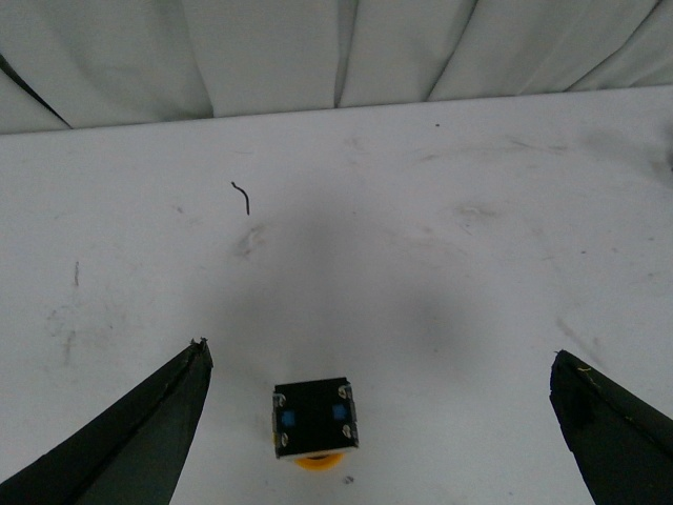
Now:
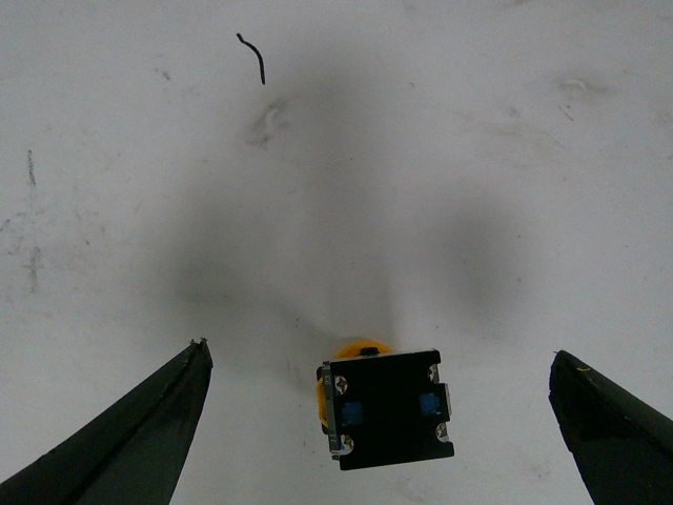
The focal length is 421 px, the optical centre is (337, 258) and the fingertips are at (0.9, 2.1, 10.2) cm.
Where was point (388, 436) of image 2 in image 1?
[311, 434]
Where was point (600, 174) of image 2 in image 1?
[494, 271]
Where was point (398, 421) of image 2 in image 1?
[318, 423]
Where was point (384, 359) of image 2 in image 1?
[311, 382]
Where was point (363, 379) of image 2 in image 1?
[296, 395]
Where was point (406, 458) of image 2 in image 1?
[323, 448]
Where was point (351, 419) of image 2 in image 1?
[287, 422]
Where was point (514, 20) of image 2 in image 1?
[426, 169]
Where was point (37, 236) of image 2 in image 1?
[74, 322]
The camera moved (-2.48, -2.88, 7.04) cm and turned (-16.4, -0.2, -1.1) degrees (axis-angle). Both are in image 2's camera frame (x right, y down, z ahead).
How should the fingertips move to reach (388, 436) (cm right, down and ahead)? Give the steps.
Same point in image 1: (311, 434)
Lens distortion: small
Without the rotation = (311, 434) rotated by (16.4, 0.2, 1.1) degrees = (312, 304)
Parallax in y = 304 - 436 = -132 px
Pixels from centre = 304 - 258 = 46 px
Depth = (focal length · move down - pixels from centre · move ahead) / parallax = (421 · (-2.88) - 46 · 7.04) / (-132) = (-1212.48 - 323.84) / (-132) = -1536.32 / (-132) = 11.6 cm
Right of the camera = (x - centre x) · depth / focal length = (388 - 337) · 11.6 / 421 = 1.4 cm
Down from the camera = (y - centre y) · depth / focal length = (436 - 258) · 11.6 / 421 = 4.9 cm
Offset = (right, down, depth) - fingertips = (1.4, 4.9, 11.6) - (0.9, 2.1, 10.2) = (0.5, 2.8, 1.4) cm
Between the fingers? no
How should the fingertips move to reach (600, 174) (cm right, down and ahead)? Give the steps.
Same point in image 1: (494, 271)
Lens distortion: small
Without the rotation = (494, 271) rotated by (16.4, 0.2, 1.1) degrees = (502, 151)
Parallax in x = 502 - 600 = -98 px
Pixels from centre = 502 - 337 = 165 px
Depth = (focal length · move right - pixels from centre · move ahead) / parallax = (421 · (-2.48) - 165 · 7.04) / (-98) = (-1044.08 - 1161.6) / (-98) = -2205.68 / (-98) = 22.5 cm
Right of the camera ≈ 14.3 cm
Down from the camera ≈ -4.5 cm
Offset = (right, down, depth) - fingertips = (14.3, -4.5, 22.5) - (0.9, 2.1, 10.2) = (13.4, -6.6, 12.3) cm
Between the fingers? no
